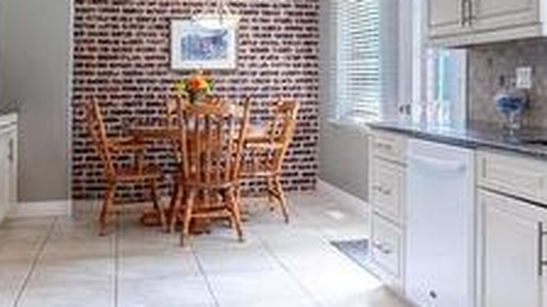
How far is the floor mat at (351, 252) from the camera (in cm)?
458.2
